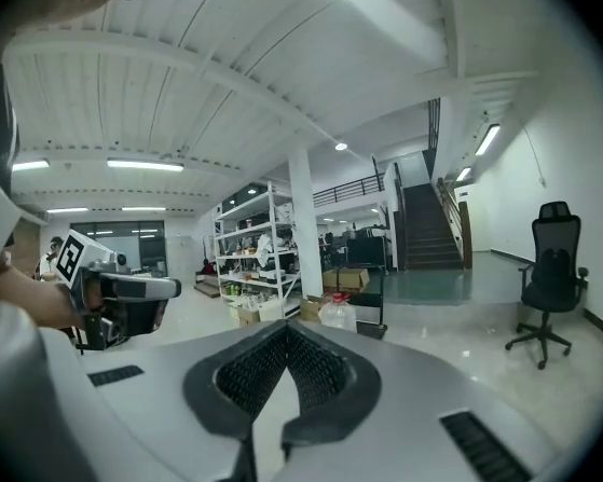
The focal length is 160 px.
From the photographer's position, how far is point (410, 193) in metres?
5.712

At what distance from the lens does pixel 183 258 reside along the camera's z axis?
5071 millimetres

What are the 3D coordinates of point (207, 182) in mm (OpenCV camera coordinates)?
(-2351, -1482, 3605)

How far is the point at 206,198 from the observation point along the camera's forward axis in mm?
4526

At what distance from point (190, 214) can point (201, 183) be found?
2698mm

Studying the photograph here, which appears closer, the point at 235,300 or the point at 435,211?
the point at 235,300

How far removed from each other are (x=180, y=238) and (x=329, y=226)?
791.3 cm

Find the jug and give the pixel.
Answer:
[338,313]

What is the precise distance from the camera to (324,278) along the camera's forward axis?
2.607m

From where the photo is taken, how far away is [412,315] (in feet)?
5.301

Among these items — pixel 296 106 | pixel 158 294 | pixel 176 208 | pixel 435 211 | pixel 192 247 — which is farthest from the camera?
pixel 192 247

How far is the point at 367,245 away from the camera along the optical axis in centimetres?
333.2

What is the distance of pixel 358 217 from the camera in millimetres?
8639

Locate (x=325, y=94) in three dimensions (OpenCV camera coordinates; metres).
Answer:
(0.319, -1.795, 1.599)

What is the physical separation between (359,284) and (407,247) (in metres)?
2.386

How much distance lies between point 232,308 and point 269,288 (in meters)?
0.788

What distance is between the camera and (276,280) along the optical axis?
7.136 feet
